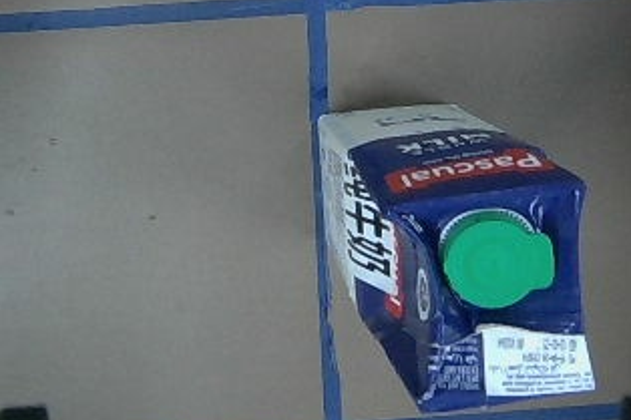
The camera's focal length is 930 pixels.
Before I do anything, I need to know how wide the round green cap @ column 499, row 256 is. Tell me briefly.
The true width of the round green cap @ column 499, row 256 is 3.6 cm.
